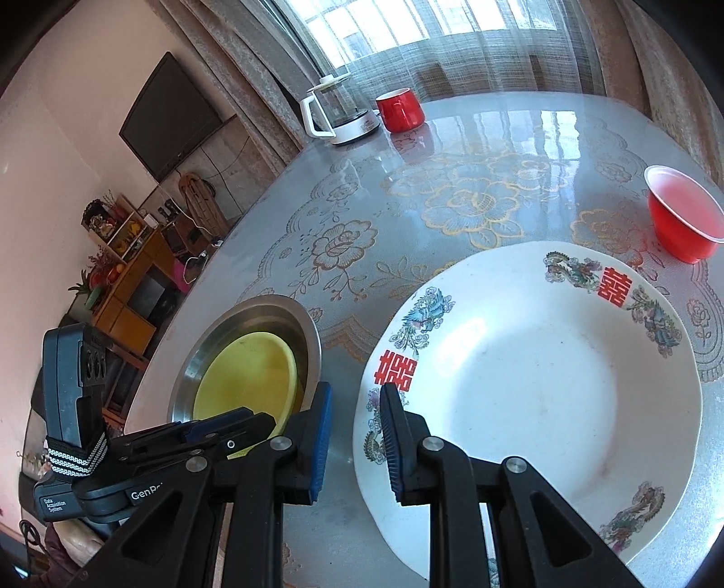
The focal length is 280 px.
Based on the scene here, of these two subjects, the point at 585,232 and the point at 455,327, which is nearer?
the point at 455,327

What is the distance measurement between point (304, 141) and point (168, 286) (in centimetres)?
251.2

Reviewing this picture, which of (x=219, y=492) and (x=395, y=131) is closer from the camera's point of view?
(x=219, y=492)

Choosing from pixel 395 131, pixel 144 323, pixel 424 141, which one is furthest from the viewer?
pixel 144 323

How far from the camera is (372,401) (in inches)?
5.56

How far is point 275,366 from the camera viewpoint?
0.226 metres

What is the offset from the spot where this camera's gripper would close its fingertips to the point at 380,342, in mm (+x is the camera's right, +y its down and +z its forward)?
(13, -22, 28)

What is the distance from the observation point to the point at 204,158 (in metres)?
1.345

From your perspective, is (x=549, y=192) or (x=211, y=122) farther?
(x=211, y=122)

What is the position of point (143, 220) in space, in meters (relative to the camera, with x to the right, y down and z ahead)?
(-2.210, -1.000, 2.141)

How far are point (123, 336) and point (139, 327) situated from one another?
0.197 metres

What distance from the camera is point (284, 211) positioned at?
470mm

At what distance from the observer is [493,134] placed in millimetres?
347

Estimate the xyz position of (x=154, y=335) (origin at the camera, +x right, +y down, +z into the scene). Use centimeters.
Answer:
(-200.7, 19.1, 223.1)

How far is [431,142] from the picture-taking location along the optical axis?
406mm

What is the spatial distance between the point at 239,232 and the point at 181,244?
6.279ft

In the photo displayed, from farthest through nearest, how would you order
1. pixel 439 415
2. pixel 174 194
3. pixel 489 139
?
pixel 174 194, pixel 489 139, pixel 439 415

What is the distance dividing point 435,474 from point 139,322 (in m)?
2.866

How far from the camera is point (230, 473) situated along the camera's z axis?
0.067 m

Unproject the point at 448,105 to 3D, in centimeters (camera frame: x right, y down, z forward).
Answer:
(22.8, -52.1, 51.3)

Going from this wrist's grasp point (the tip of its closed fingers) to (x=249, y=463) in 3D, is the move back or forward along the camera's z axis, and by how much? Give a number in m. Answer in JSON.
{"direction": "back", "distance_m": 0.062}

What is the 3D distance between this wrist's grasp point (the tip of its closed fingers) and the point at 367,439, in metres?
0.026

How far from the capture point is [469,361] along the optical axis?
0.509 feet

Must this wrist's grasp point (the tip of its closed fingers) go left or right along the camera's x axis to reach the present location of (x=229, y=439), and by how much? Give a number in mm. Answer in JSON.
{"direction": "left", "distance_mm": 79}

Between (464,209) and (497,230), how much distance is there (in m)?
0.053

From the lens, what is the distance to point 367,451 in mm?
126

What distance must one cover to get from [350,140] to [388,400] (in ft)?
2.082
